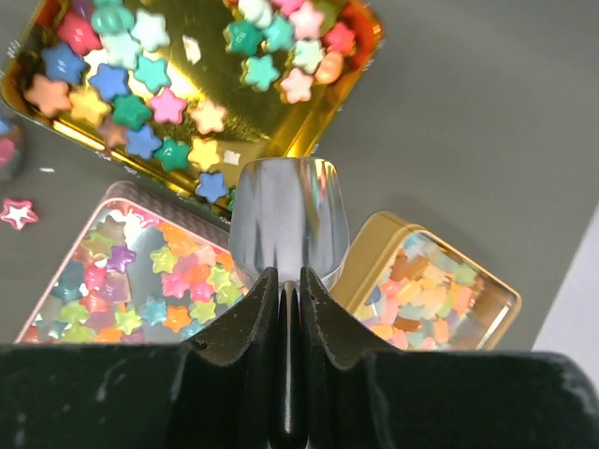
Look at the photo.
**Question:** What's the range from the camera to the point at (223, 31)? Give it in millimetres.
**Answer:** 242 millimetres

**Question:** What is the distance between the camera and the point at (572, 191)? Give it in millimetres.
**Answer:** 433 millimetres

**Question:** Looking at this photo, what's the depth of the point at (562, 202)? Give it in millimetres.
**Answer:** 433 millimetres

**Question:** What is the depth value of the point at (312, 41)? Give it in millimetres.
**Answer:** 260 millimetres

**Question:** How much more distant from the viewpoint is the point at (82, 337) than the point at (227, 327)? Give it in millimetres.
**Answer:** 192 millimetres

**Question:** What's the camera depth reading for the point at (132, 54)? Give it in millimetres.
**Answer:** 226 millimetres

